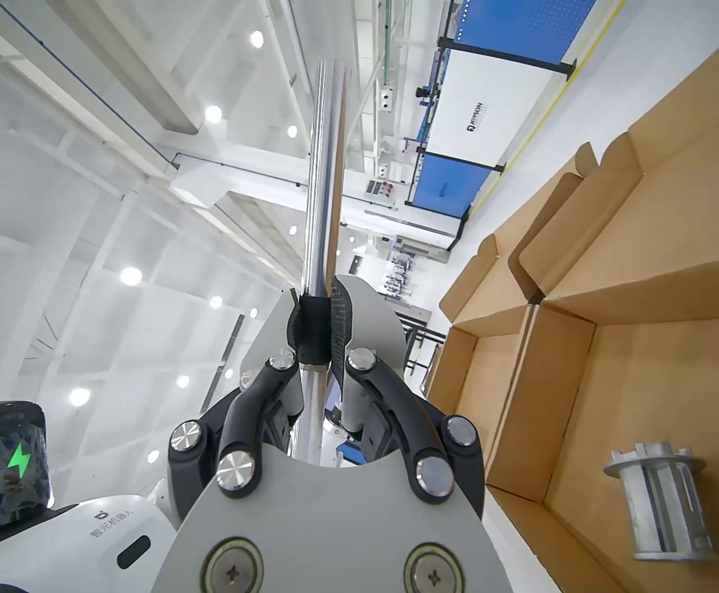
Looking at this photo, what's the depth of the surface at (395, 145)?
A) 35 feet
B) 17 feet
B
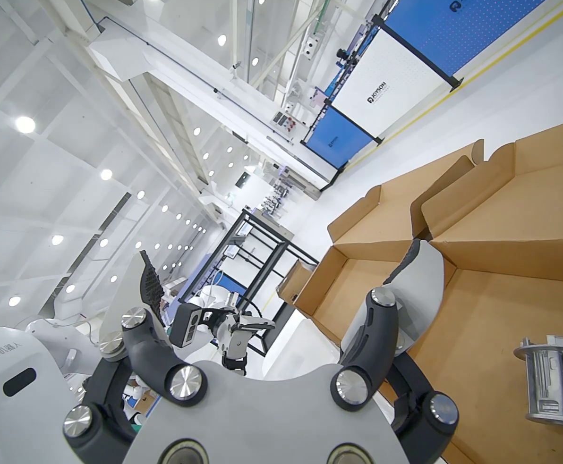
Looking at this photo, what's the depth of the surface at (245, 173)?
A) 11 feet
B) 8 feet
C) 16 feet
C
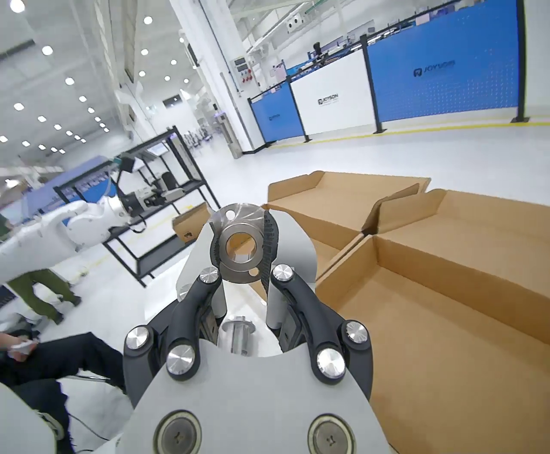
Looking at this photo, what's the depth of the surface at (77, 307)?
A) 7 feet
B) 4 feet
A
